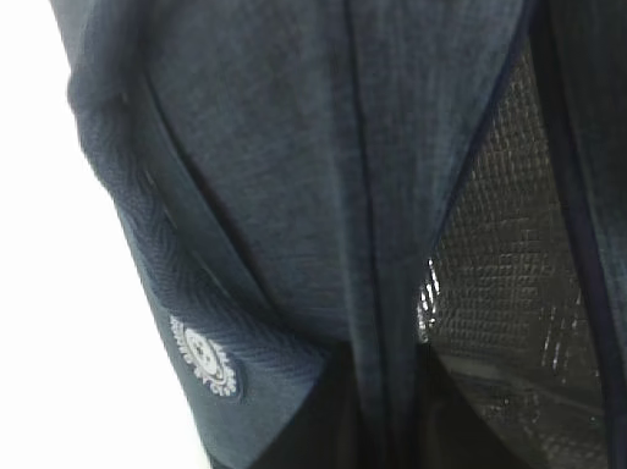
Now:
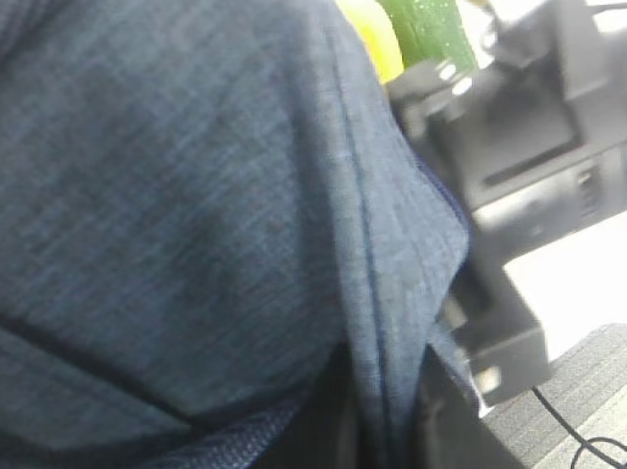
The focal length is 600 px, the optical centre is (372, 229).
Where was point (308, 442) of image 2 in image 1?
on the gripper
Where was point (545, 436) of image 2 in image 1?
out of view
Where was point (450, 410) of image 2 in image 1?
on the gripper
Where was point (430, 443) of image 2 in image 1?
on the gripper
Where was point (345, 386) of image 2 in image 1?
on the gripper
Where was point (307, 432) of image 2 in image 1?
on the gripper
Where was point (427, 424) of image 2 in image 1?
on the gripper
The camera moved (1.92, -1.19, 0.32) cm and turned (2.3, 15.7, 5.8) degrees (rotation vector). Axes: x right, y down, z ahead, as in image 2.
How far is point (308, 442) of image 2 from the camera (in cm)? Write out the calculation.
In image 1: it moves with the camera, so can't triangulate
Depth by eye ≈ 8.3 cm
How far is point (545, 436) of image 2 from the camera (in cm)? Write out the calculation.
In image 1: out of view, so can't triangulate
Depth by eye ≈ 158.2 cm
